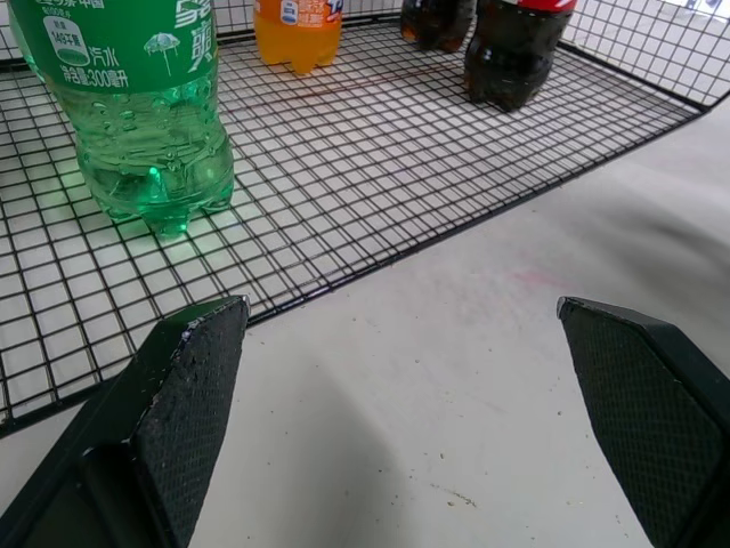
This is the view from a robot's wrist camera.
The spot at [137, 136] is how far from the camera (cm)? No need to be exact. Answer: 16 cm
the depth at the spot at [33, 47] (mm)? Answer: 142 mm
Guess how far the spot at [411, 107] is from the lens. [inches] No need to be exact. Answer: 12 in
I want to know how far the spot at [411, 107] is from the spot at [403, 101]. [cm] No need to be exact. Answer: 1 cm
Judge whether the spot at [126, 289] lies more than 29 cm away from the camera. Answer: No
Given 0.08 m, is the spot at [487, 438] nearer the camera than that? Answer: No
